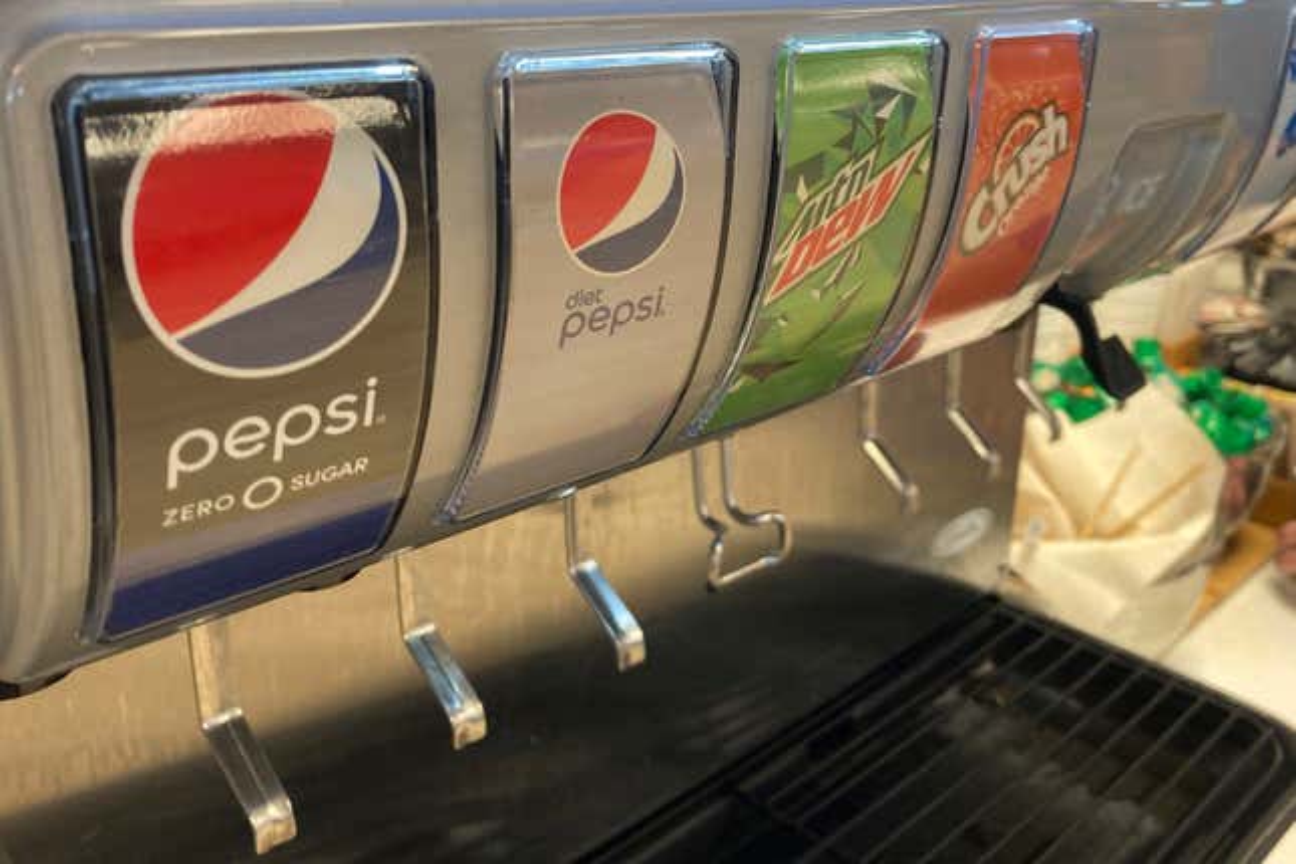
Depth comparison of the crush label at 1003,181 and pixel 350,384: the farther is the crush label at 1003,181.
The mountain dew label at 836,213 has a depth from the camera of 61.2 centimetres.
A straight line from the crush label at 1003,181 to the mountain dew label at 836,213 would be 10.2 centimetres long.
Of pixel 1106,59 and pixel 621,17, the more remote from the camera is pixel 1106,59.
